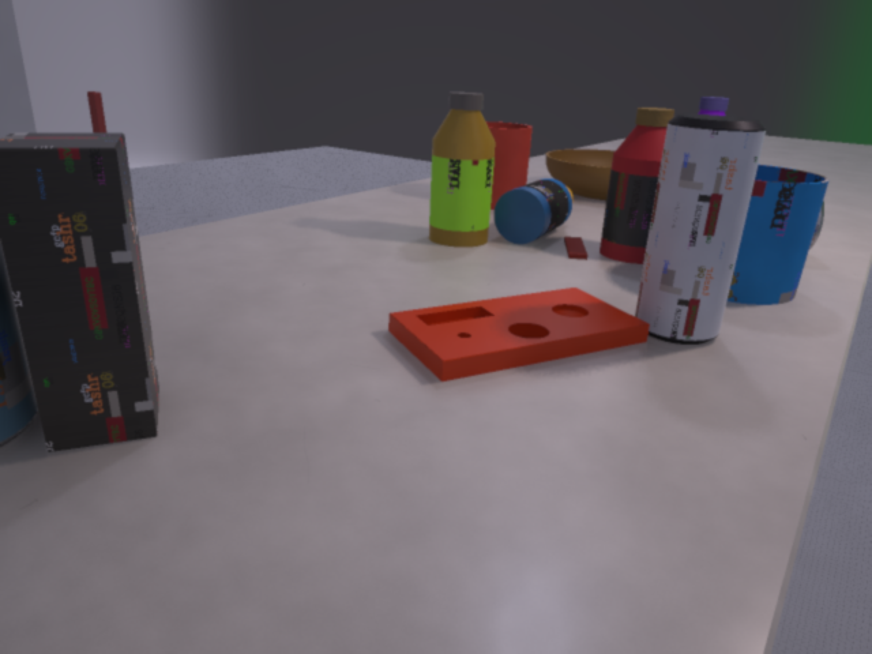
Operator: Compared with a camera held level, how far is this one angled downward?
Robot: 23 degrees
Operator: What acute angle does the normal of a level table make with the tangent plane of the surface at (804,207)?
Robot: 1 degree
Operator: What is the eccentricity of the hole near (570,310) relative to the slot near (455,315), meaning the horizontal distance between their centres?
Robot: 3.0 inches
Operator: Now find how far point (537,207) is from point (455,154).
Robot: 3.5 inches
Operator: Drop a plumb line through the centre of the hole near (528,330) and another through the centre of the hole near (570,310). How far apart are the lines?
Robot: 1.9 inches
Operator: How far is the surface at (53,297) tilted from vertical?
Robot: 0 degrees
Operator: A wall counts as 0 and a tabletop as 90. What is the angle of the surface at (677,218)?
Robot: 0 degrees
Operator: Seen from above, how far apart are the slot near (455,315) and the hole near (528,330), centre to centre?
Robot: 1.9 inches
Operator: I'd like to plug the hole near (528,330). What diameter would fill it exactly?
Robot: 1.0 inches
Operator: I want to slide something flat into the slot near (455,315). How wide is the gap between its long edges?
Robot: 0.7 inches
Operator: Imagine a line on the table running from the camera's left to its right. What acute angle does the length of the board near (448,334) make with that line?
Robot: 27 degrees
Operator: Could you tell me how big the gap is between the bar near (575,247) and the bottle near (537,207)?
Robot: 0.5 inches
